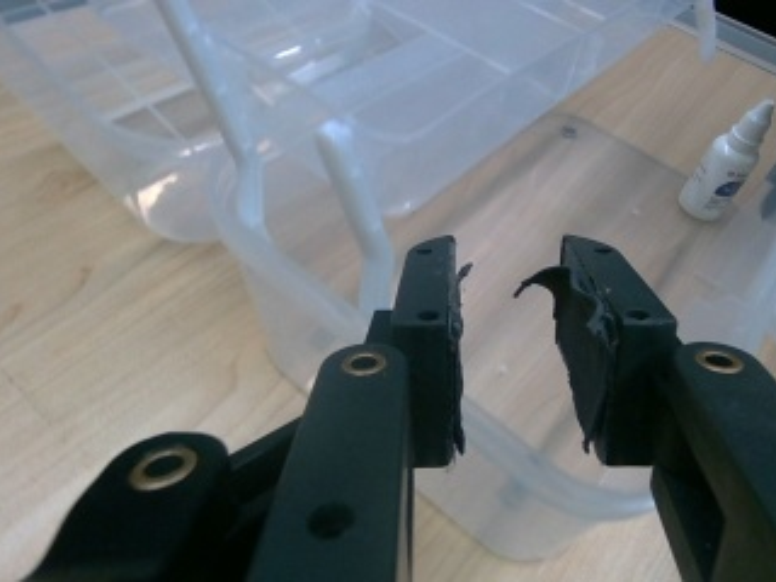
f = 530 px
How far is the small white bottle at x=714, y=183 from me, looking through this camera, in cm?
Roughly 33.8 centimeters.
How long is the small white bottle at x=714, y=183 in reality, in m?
Roughly 0.082 meters.
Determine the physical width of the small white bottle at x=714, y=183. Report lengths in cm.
Roughly 3.0 centimeters.
